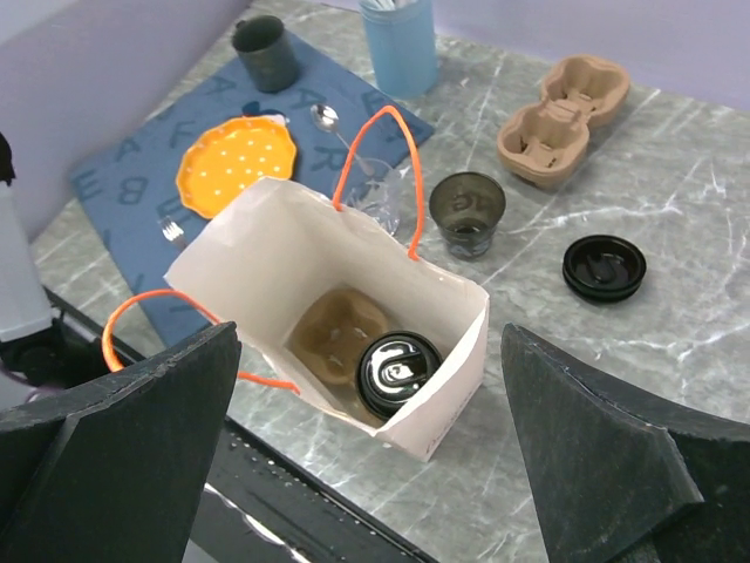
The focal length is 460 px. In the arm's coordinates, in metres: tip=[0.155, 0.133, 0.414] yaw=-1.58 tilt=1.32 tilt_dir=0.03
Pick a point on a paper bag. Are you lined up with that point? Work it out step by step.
Paper bag: at (279, 246)
Going straight down, the gripper lands at: (422, 413)
Offset right in the picture: about -0.133 m
Offset up in the picture: about 0.162 m
Picture right, in the arm's axes = (cos(yaw), sin(yaw)) = (cos(-1.58), sin(-1.58)) = (-0.009, -1.000)
Picture up, in the arm's axes = (-sin(yaw), cos(yaw)) = (1.000, -0.009)
Move = offset right * picture right + offset up * picture up = -0.133 * (-0.009, -1.000) + 0.162 * (1.000, -0.009) = (0.163, 0.132) m
Goal = tip + move = (0.155, 0.133) + (0.163, 0.132) = (0.318, 0.265) m
Length of the move = sqrt(0.163^2 + 0.132^2) = 0.210 m
Lined up (within 0.02 m)? 0.210 >= 0.02, so no
